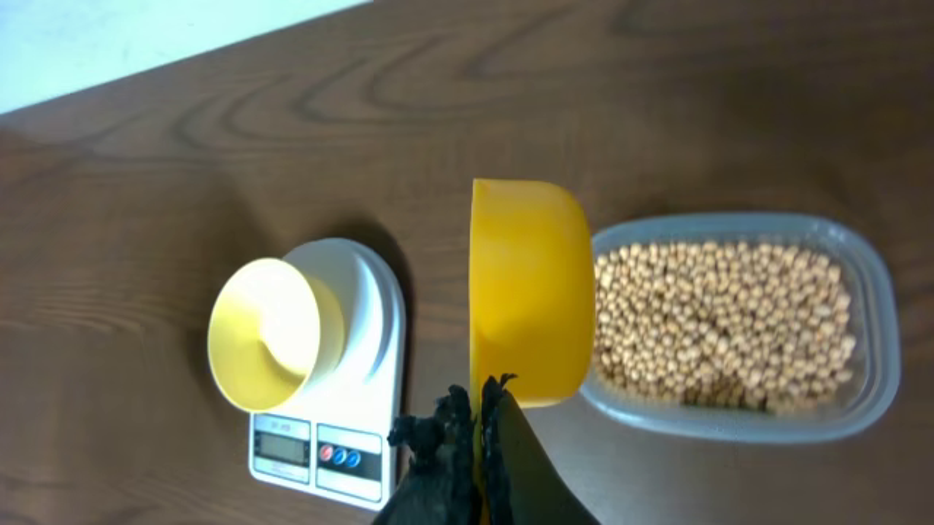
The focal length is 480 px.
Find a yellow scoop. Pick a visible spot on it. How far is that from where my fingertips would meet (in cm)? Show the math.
Where the fingertips would meet: pixel (461, 433), depth ≈ 9.5 cm
Yellow scoop: pixel (533, 314), depth ≈ 10.7 cm
Forward = object depth − fingertip depth = 10.7 − 9.5 = 1.2 cm
Right of the fingertips ≈ 1.6 cm
Down from the fingertips ≈ -2.3 cm
Distance = √(forward² + right² + down²) = √(1.2² + 1.6² + (-2.3)²) = 3.0 cm
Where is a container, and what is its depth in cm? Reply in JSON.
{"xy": [848, 414], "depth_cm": 22.7}
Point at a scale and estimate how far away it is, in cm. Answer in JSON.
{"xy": [323, 454], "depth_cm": 40.3}
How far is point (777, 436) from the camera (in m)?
0.24
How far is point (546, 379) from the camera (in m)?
0.11
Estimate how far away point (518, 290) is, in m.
0.11
